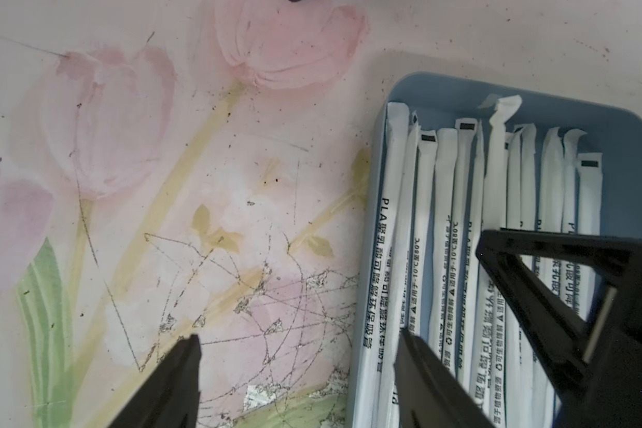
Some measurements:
- Approach-axis distance from fingertips to the shallow blue-grey plastic storage box at [446, 98], please.
[A] 17 cm
[B] 9 cm
[C] 34 cm
- [A] 17 cm
- how do i move the hand so it points straight at the shallow blue-grey plastic storage box at [446, 98], left/right and up/down
[A] right: 10 cm and up: 2 cm
[B] left: 10 cm and up: 2 cm
- [A] right: 10 cm and up: 2 cm
